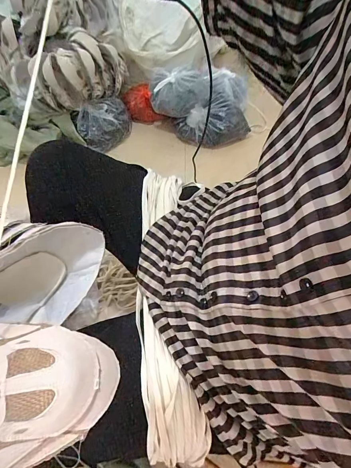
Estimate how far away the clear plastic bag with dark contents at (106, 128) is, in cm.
113.0
